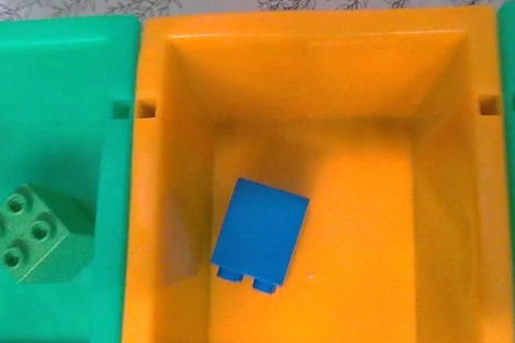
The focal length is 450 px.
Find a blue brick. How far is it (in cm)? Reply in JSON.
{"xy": [260, 236], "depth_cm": 18.5}
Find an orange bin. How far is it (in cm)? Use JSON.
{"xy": [452, 179], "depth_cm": 16.1}
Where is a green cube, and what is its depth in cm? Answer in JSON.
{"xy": [33, 234], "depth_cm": 18.6}
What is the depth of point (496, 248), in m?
0.136
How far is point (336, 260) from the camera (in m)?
0.213
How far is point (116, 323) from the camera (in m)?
0.142
